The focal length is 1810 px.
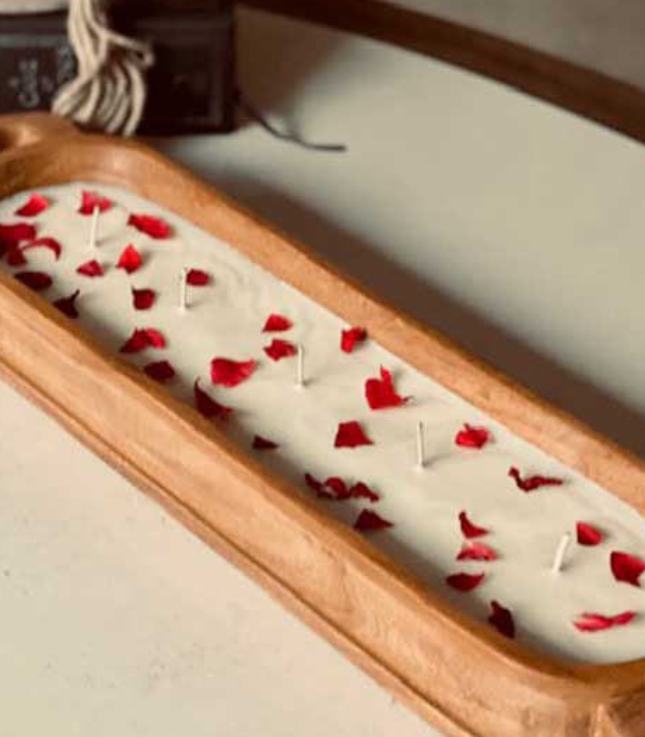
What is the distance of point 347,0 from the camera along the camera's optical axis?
1.14m

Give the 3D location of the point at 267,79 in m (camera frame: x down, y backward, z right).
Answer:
(-0.17, -1.07, -0.03)

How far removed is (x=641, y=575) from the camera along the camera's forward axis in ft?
2.28

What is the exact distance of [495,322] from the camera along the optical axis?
882mm

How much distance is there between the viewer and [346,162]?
998 mm

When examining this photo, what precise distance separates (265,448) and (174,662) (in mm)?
102

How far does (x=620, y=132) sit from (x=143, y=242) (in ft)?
1.01

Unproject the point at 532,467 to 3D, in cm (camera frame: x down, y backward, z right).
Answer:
(4, -74, 9)

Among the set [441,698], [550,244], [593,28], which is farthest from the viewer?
[593,28]

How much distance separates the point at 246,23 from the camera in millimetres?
1123

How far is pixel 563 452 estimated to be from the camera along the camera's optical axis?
741mm

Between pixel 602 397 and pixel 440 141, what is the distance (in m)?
0.24

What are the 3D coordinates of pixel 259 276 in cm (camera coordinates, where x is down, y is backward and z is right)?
(-4, -85, -3)

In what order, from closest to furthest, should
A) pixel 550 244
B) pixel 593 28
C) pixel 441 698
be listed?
1. pixel 441 698
2. pixel 550 244
3. pixel 593 28

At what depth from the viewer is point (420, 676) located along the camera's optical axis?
26.5 inches

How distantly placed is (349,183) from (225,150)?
7 centimetres

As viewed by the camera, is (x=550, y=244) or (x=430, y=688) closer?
(x=430, y=688)

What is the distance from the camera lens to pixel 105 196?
0.90m

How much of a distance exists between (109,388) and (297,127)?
1.02ft

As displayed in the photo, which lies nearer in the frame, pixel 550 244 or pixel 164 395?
pixel 164 395

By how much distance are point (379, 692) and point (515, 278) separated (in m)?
0.29

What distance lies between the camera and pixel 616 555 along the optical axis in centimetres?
70

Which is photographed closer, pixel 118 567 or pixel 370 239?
pixel 118 567
